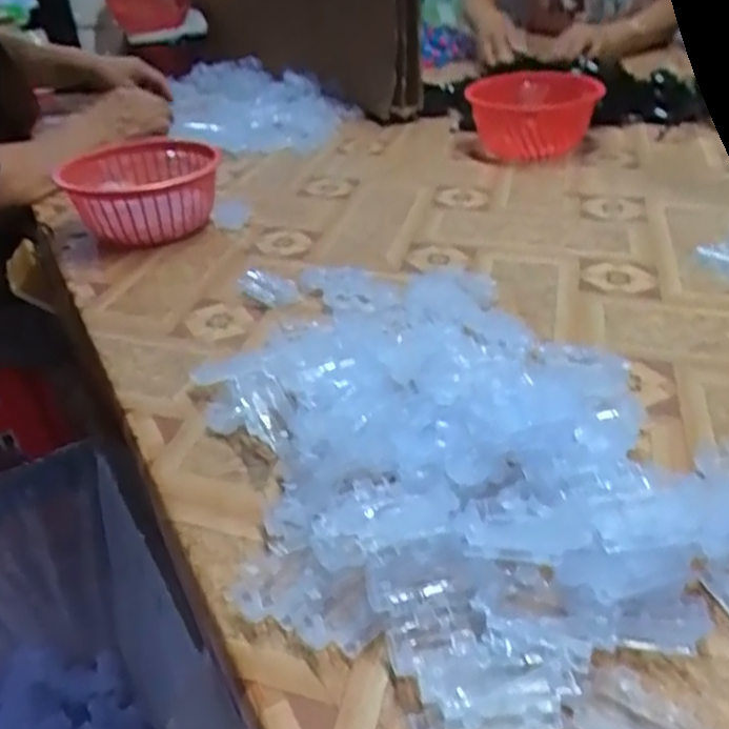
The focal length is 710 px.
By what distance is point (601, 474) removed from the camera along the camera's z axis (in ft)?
1.321

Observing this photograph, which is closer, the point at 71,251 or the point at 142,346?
the point at 142,346

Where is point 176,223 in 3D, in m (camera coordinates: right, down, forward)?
(-0.209, -0.157, 0.791)

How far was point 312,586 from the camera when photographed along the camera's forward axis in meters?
0.393

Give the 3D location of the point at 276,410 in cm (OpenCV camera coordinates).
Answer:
(-6.5, 3.4, 52.4)

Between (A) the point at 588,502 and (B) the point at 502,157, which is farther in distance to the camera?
(B) the point at 502,157

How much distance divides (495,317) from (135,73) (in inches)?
34.71

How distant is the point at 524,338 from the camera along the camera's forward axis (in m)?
0.560

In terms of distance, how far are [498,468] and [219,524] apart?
18.2 centimetres

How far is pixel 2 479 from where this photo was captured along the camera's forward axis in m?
0.971

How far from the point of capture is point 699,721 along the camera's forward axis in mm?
328

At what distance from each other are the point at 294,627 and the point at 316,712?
0.158 feet

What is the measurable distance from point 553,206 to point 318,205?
11.21 inches

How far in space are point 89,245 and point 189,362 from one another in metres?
0.298

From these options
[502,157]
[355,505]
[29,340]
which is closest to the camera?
[355,505]

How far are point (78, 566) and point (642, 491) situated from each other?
0.896 meters

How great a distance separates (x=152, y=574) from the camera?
103.2cm

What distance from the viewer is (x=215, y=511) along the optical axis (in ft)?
1.545

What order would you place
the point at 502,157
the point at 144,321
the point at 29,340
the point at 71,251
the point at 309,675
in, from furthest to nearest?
the point at 29,340 > the point at 502,157 > the point at 71,251 > the point at 144,321 > the point at 309,675

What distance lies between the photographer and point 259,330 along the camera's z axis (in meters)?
0.642

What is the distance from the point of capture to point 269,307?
676 mm

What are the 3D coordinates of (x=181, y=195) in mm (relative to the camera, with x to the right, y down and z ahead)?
(-197, -183, 768)
